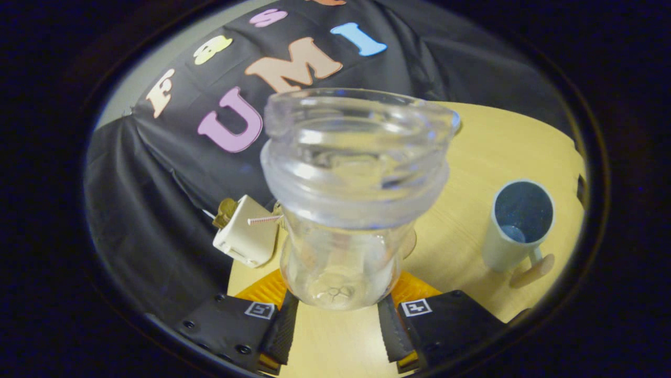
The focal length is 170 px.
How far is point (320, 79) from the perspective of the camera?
0.574 meters

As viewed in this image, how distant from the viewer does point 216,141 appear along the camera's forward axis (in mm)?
612

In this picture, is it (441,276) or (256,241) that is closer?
(441,276)

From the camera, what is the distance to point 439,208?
0.862 ft

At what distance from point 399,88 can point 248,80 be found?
69.8 cm

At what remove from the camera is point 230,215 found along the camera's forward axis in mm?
418

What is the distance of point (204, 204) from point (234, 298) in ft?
3.071

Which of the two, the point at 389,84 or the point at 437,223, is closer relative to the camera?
the point at 437,223

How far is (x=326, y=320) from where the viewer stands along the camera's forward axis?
201 mm

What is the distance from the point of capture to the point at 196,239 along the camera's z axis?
648 millimetres

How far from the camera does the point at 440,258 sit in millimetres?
197

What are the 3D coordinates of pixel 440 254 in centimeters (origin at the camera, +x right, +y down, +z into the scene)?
(14.2, 9.5, 20.1)

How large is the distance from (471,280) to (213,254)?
3.455 ft

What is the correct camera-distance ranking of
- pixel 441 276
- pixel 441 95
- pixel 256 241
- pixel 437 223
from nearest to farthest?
1. pixel 441 276
2. pixel 437 223
3. pixel 256 241
4. pixel 441 95

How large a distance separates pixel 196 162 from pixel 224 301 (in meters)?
0.903

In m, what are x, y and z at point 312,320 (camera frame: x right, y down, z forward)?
(-0.047, 0.241, 0.213)

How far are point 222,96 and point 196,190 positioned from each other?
1.860ft

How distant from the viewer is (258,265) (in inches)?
16.69

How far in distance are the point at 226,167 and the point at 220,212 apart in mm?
403

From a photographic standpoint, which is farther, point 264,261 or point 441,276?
point 264,261

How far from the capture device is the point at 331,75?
0.572 meters

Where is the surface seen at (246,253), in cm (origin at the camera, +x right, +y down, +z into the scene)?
(-25.5, 17.9, 39.3)

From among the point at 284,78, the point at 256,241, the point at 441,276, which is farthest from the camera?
the point at 284,78
